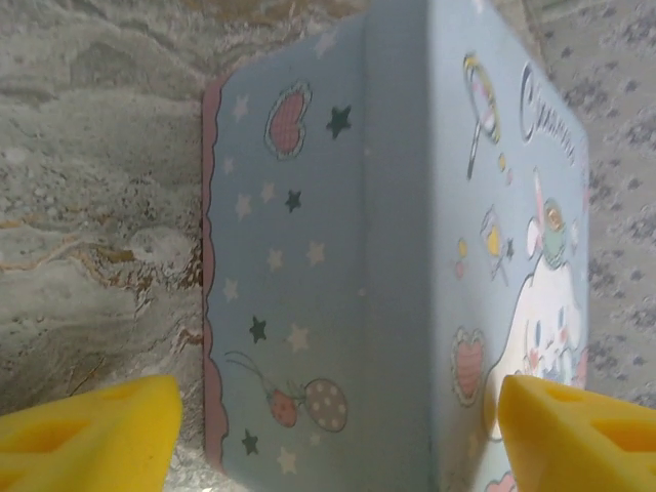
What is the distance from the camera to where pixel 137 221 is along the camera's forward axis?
104 mm

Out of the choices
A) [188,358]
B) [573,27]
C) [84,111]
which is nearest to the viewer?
[84,111]

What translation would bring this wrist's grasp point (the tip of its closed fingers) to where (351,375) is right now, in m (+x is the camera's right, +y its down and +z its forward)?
(0.002, -0.009, -0.013)

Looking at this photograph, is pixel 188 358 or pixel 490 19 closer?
pixel 490 19

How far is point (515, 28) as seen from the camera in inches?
14.61

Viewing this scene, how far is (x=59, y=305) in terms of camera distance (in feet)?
0.296

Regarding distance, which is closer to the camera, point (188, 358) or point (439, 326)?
point (439, 326)

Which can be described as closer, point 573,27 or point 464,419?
point 464,419

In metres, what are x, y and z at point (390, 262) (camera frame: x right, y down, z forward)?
(0.011, 0.003, 0.074)

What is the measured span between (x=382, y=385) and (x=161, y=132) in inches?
3.42

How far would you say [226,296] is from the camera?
111 mm

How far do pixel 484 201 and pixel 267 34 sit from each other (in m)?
0.099

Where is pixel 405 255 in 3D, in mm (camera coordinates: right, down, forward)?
(13, 2, 72)

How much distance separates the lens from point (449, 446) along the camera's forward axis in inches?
2.88

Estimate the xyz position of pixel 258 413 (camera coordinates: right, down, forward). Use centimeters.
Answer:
(-1.9, 4.2, 10.1)

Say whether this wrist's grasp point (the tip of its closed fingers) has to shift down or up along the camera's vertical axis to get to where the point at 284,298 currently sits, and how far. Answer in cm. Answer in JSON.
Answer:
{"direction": "up", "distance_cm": 2.3}

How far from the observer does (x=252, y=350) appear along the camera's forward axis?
102mm

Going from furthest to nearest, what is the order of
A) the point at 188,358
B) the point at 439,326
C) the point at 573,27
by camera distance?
the point at 573,27, the point at 188,358, the point at 439,326

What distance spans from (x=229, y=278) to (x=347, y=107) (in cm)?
5.6

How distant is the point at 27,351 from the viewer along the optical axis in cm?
8.6

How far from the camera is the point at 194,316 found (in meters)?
0.116

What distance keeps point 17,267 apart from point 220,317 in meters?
0.048

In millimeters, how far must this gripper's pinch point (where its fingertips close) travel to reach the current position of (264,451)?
25

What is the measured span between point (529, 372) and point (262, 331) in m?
0.077

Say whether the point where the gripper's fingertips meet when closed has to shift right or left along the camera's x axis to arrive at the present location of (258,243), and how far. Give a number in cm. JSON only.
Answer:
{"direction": "left", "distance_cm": 2.0}

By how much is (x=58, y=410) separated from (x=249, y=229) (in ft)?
0.179

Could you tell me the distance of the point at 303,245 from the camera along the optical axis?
90mm
